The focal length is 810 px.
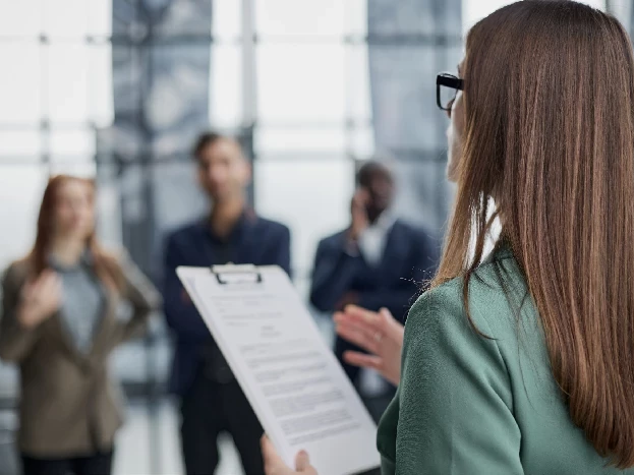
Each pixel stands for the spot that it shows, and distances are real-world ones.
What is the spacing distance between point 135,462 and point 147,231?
1.53 metres

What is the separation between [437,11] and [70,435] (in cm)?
386

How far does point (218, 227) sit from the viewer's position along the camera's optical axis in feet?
11.0

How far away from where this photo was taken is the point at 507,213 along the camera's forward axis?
88cm

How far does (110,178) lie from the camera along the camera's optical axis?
5.48m

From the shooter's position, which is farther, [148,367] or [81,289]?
[148,367]

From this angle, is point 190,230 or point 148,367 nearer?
point 190,230

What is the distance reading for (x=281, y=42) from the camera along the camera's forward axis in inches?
223

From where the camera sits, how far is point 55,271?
330 centimetres

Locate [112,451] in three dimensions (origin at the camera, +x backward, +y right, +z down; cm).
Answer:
(-315, -80, 84)

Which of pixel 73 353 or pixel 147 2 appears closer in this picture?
pixel 73 353

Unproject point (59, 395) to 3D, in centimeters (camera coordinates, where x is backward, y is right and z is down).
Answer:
(-309, -99, 60)

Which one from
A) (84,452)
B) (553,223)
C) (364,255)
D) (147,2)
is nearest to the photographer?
(553,223)

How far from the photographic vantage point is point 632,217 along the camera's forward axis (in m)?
0.91

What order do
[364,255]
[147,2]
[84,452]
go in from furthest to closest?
1. [147,2]
2. [364,255]
3. [84,452]

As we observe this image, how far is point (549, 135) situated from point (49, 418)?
2.65 metres

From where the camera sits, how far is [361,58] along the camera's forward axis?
566cm

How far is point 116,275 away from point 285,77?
9.01ft

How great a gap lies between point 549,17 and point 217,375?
2.32 metres

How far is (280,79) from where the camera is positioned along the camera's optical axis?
18.7 ft

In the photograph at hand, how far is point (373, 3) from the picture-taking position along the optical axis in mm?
5622

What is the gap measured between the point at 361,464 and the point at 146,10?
4696mm

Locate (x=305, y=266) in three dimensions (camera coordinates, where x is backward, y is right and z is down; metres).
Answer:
(-6.28, -0.09, 0.23)
